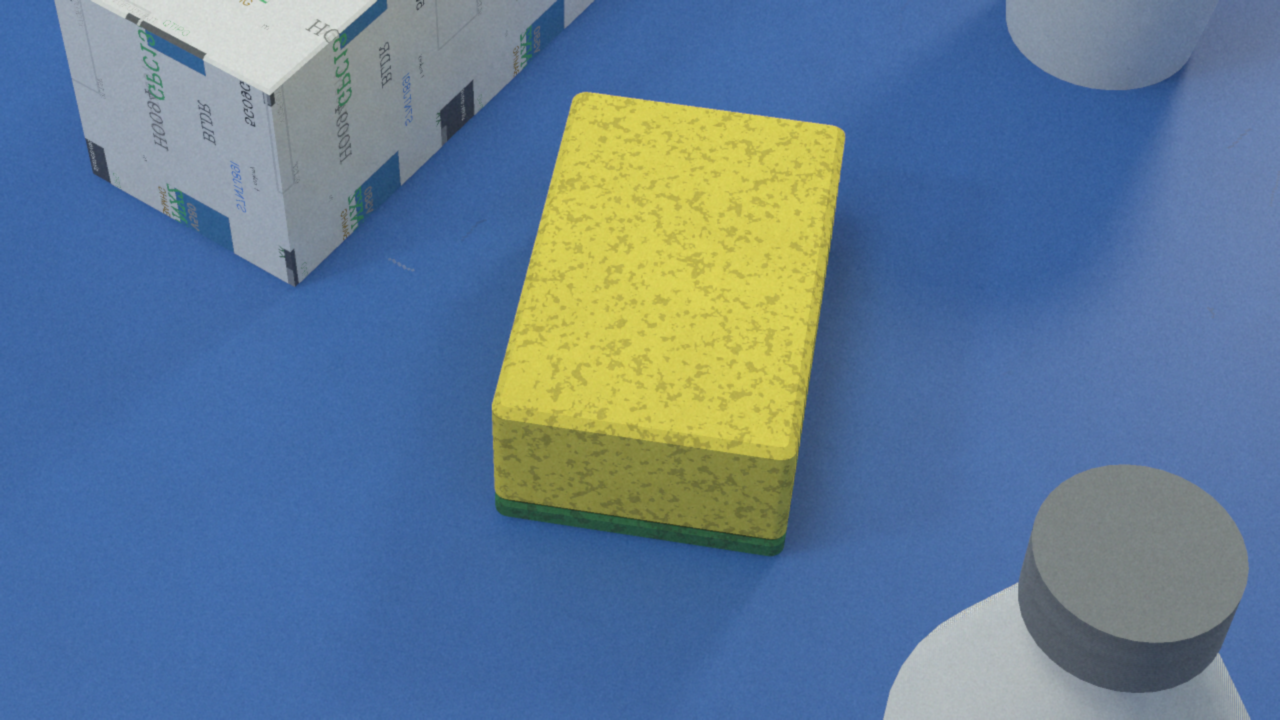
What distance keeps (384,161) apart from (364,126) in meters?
0.019

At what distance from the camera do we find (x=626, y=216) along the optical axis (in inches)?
21.74

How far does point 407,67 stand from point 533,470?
11.9 cm

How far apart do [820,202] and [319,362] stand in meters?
0.129

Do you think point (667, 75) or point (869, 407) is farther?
point (667, 75)

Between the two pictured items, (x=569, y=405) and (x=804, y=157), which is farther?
(x=804, y=157)

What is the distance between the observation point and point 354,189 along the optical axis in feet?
1.936

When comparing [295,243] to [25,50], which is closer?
[295,243]

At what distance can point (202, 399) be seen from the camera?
565 mm

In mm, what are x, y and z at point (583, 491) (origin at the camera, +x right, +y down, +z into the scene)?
(-13, 30, 531)

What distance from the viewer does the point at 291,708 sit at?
1.676ft

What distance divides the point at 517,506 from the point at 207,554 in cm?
7.2

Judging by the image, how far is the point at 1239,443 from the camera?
56.5cm

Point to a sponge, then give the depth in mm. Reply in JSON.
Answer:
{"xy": [668, 325], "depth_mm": 531}

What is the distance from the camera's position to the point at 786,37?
2.139 ft

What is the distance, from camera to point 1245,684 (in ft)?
1.711

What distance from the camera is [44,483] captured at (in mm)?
548

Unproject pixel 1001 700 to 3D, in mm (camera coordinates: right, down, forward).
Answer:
(53, 50, 340)
